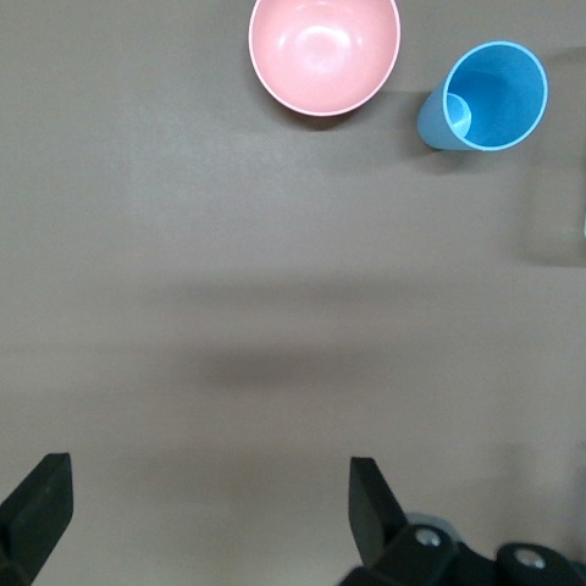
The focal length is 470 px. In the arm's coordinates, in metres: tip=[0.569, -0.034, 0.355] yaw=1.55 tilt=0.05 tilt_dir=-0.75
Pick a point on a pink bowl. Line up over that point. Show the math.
Pink bowl: pixel (325, 51)
Where the gripper would land: (243, 300)
Error right in the picture ≈ 0.085 m
Error up in the picture ≈ 0.249 m
Picture right, in the arm's axes = (cos(yaw), sin(yaw)) = (cos(1.55), sin(1.55)) = (0.021, 1.000)
Picture up, in the arm's axes = (-sin(yaw), cos(yaw)) = (-1.000, 0.021)
Move = error right × picture right + error up × picture up = 0.085 × (0.021, 1.000) + 0.249 × (-1.000, 0.021) = (-0.247, 0.090) m
Target = tip + move = (0.569, -0.034) + (-0.247, 0.090) = (0.322, 0.056) m
Length of the move = √((-0.247)² + 0.090²) = 0.263 m
Lined up before moving (within 0.02 m)? 0.263 ≥ 0.02, so no
